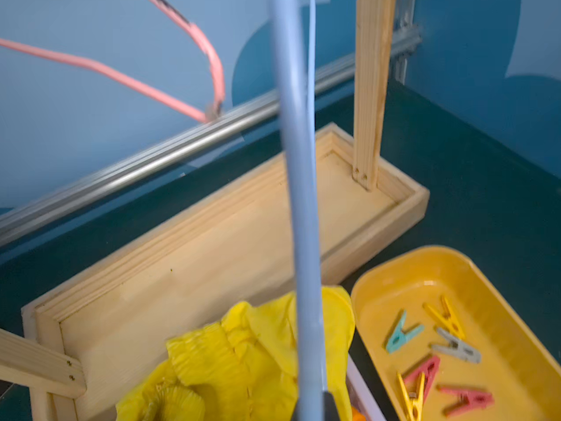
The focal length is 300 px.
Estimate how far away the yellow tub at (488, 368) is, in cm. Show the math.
Real size: about 16.4 cm
Opposite edges: (398, 414), (540, 343)
Apparent size = sqrt((540 - 398)^2 + (414 - 343)^2) = 159 px
Depth = focal length * real size / apparent size = 300 * 16.4 / 159 = 30.9 cm
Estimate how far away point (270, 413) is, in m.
0.238
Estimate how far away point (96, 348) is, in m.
0.410
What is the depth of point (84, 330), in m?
0.427
